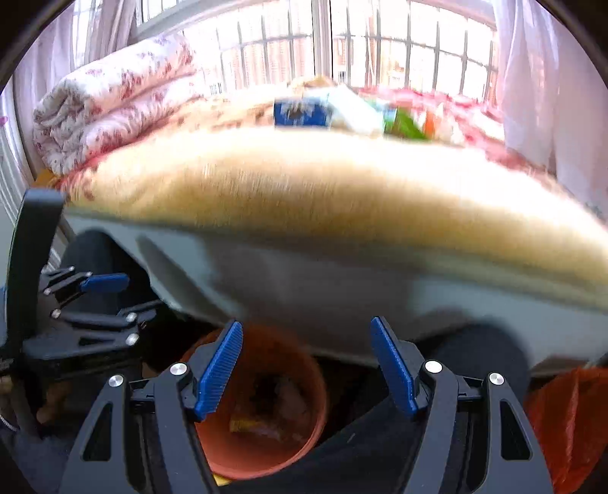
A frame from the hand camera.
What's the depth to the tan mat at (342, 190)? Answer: 0.169 m
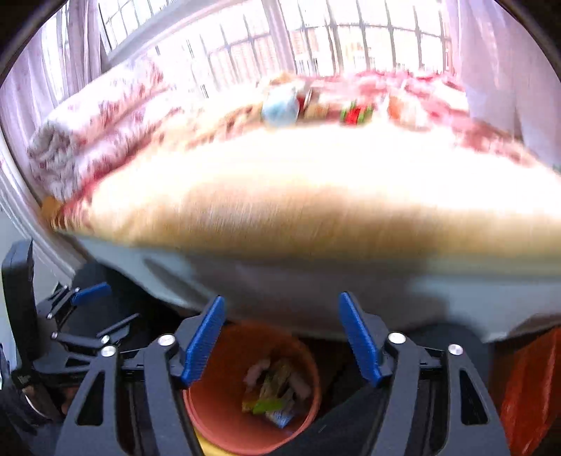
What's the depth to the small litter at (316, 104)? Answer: 0.310 m
